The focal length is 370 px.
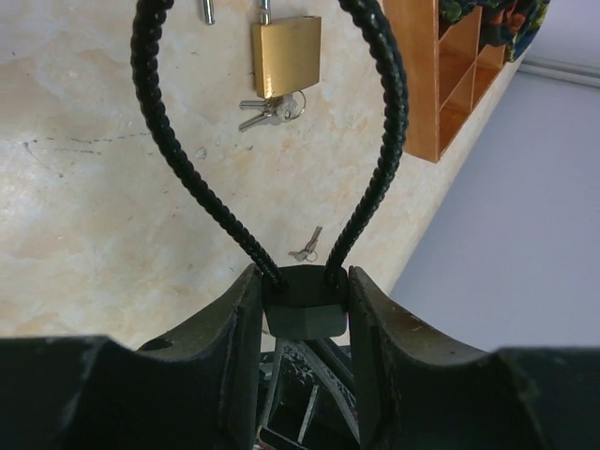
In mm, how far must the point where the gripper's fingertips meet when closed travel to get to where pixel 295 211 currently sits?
210

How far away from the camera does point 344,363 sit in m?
0.187

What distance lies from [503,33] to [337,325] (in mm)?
407

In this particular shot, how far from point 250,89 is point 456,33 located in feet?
0.903

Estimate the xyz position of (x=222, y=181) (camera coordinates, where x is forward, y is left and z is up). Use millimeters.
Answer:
(267, 60, 32)

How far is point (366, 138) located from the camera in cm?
39.7

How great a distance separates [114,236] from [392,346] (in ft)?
0.661

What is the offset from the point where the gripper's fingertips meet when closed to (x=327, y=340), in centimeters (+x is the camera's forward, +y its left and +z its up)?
(3.4, -1.0, -3.9)

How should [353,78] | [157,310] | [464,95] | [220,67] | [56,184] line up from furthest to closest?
[464,95] > [353,78] > [157,310] > [220,67] > [56,184]

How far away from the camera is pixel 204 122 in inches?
9.16

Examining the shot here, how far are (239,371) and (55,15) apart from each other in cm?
16.7

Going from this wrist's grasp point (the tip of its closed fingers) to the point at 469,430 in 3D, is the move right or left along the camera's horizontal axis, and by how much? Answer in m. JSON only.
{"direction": "right", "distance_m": 0.018}

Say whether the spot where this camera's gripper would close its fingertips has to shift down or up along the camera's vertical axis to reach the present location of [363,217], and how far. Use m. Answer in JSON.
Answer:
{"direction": "up", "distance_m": 0.022}

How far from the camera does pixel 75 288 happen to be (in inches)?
8.48

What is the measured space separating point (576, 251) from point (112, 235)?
757 millimetres

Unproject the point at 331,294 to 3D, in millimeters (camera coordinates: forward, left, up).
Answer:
(137, -10, -26)

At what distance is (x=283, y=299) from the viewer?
0.135 meters

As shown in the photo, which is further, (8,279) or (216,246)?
(216,246)

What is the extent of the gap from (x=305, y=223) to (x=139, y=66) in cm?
29.2

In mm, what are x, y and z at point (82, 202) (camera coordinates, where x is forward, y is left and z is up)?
(196, 120, 12)

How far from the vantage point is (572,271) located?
0.656 m

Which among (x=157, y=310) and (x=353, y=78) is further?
(x=353, y=78)

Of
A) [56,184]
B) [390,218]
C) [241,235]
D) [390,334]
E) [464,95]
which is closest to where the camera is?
[390,334]

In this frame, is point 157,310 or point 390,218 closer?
point 157,310

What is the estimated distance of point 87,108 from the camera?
0.178 meters

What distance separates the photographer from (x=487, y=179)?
2.492 ft

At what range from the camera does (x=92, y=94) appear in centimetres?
17.7
